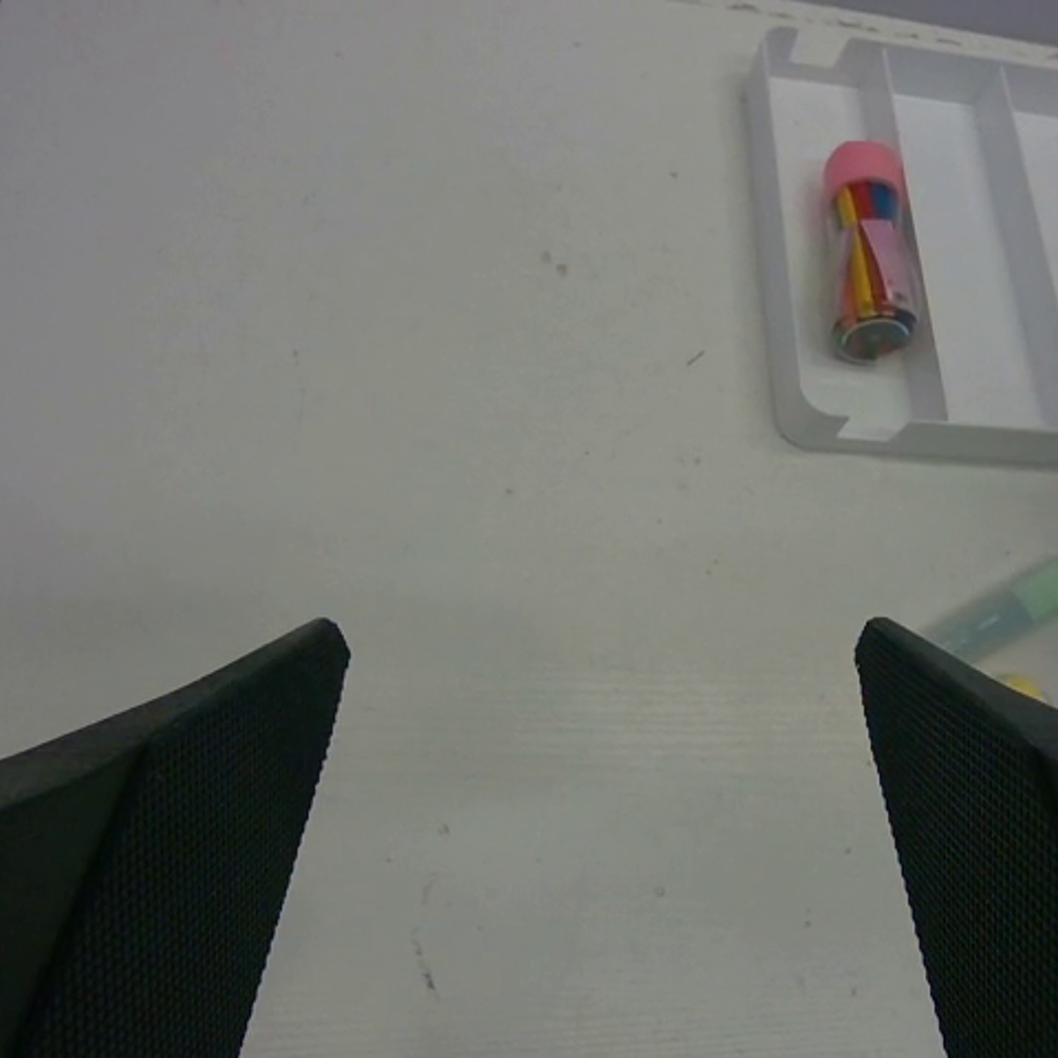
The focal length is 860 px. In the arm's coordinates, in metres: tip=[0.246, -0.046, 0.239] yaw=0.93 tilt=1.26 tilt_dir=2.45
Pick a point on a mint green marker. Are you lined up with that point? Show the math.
Mint green marker: pixel (1048, 589)
Where the gripper would land if lowered straight down: (518, 813)
Error right in the image ≈ 0.254 m
Error up in the image ≈ 0.109 m
Image right, in the arm's axes = (cos(yaw), sin(yaw)) = (cos(0.93), sin(0.93)) = (0.598, 0.802)
Image up, in the arm's axes = (-sin(yaw), cos(yaw)) = (-0.802, 0.598)
Move = error right × image right + error up × image up = 0.254 × (0.598, 0.802) + 0.109 × (-0.802, 0.598) = (0.064, 0.269) m
Target = tip + move = (0.246, -0.046) + (0.064, 0.269) = (0.310, 0.223) m
Length of the move = √(0.064² + 0.269²) = 0.277 m
Lined up (within 0.02 m)? 0.277 ≥ 0.02, so no
